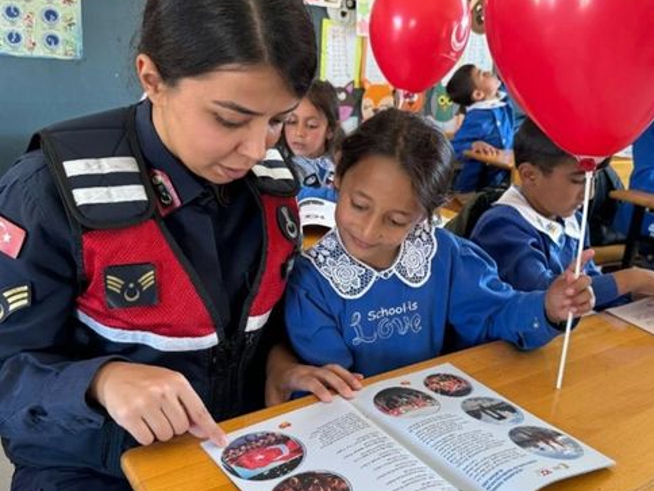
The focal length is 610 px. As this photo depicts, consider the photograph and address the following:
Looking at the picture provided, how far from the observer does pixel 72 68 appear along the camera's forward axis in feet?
8.68

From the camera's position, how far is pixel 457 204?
2645mm

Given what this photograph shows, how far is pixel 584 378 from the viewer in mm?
938

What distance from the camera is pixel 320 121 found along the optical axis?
2.28m

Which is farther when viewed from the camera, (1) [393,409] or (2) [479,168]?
(2) [479,168]

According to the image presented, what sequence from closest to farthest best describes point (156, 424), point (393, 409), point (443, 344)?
point (156, 424)
point (393, 409)
point (443, 344)

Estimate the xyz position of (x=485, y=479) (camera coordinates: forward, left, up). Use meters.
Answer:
(0.67, -0.18, -0.26)

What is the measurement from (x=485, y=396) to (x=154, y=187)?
1.80 ft

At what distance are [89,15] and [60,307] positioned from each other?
2.17m

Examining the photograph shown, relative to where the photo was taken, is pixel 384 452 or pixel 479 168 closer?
pixel 384 452

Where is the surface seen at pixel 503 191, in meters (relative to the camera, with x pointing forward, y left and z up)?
(1.69, -0.49, 0.15)

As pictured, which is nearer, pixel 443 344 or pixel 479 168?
pixel 443 344

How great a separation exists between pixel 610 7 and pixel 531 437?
1.80 ft

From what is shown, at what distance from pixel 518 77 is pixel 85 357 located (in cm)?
73

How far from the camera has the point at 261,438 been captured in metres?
0.74

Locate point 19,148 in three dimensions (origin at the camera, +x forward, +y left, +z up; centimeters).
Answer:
(266, 128, 41)

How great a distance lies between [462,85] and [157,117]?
2.97 metres

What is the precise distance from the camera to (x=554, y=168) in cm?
145

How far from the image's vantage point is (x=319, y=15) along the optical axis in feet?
10.5

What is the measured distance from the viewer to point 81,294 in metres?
0.84

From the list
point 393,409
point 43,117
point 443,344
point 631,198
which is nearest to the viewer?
point 393,409

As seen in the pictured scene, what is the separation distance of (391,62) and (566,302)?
56.7 inches

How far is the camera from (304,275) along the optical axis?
107cm
